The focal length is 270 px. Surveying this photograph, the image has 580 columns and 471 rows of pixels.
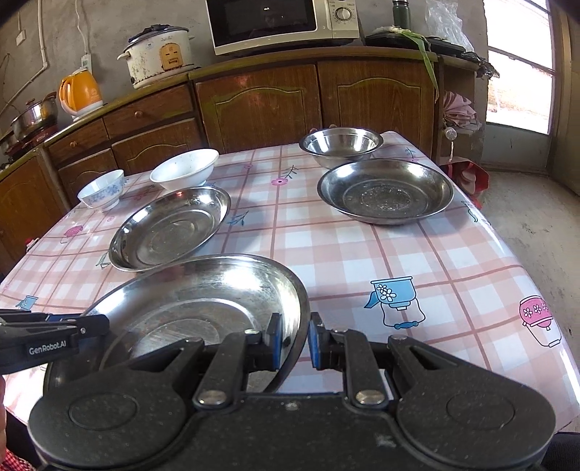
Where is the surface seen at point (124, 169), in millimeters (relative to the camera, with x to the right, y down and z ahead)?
(-631, -319, 851)

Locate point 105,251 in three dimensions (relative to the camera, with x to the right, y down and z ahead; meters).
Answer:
(-0.334, -0.004, 0.403)

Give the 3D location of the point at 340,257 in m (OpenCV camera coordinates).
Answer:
(0.058, 0.004, 0.313)

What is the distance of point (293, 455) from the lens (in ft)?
0.132

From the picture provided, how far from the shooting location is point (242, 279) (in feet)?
0.694

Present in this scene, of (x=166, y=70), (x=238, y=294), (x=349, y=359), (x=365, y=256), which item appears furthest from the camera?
(x=166, y=70)

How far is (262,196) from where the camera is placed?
17.95 inches

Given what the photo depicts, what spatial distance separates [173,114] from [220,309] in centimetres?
80.2

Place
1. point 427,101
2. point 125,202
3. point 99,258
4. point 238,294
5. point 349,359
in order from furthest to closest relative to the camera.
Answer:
point 427,101 → point 125,202 → point 99,258 → point 238,294 → point 349,359

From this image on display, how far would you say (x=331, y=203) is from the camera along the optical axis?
379mm

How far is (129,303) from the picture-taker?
0.204 metres

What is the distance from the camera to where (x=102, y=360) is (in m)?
0.159

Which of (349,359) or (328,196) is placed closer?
(349,359)

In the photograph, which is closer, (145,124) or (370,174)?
(370,174)

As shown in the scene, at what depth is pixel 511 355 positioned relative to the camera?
17.5 cm

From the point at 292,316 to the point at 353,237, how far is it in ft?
0.665

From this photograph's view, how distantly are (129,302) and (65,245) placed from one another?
0.431 metres

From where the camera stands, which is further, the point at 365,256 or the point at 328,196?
the point at 328,196

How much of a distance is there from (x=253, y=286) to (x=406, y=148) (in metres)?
0.505

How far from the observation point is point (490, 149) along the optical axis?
1.315 metres

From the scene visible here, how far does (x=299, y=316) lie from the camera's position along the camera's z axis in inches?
5.72

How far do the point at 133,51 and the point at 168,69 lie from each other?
0.596 ft

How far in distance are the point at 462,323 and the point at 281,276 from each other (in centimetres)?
18.3
